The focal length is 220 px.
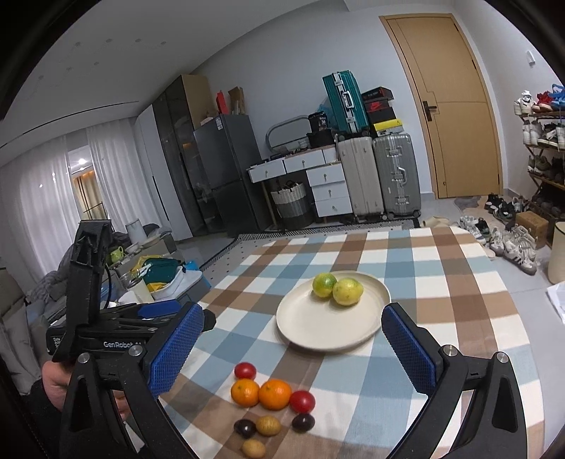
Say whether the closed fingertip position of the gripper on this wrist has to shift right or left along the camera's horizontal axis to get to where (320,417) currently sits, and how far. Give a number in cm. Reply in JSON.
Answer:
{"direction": "right", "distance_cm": 3.1}

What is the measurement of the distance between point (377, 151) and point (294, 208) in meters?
1.057

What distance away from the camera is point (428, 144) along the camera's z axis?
1883 millimetres

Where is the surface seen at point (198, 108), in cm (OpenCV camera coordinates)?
(-132.0, -190.1, 239.3)

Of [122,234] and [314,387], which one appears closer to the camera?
[314,387]

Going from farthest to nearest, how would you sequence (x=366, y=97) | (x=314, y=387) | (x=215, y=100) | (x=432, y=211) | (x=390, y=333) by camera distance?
(x=215, y=100) → (x=432, y=211) → (x=366, y=97) → (x=314, y=387) → (x=390, y=333)

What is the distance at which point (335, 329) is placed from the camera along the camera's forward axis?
1.078ft

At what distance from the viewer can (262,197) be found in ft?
8.880

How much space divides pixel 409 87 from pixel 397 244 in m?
2.286

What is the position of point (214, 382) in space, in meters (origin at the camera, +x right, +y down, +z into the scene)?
(-0.124, 0.220, 0.279)

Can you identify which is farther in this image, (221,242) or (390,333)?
(221,242)

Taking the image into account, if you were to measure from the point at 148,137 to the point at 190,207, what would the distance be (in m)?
1.562

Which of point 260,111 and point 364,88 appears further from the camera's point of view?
point 260,111

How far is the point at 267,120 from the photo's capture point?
2490 millimetres

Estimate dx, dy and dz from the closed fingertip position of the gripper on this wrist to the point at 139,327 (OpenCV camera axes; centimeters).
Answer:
(-11.8, 2.6, -0.3)

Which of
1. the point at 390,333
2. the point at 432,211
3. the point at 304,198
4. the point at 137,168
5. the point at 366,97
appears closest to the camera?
the point at 390,333

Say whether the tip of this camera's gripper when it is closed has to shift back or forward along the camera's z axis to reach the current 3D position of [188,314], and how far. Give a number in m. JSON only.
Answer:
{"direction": "back", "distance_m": 0.035}

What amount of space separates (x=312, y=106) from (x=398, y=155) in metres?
1.237

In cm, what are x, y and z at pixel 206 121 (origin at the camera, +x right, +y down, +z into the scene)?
(-109.2, -155.3, 226.3)

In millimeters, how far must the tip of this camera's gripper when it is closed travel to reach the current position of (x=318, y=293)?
278

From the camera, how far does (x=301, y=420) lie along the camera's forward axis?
181 millimetres

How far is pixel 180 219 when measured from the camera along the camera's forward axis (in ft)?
11.013

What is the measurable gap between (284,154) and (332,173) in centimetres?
62.4

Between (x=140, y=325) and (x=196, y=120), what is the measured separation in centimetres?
309.4

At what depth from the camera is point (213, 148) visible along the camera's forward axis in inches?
93.30

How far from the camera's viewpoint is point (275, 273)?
1.899 feet

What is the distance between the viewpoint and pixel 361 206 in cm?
203.0
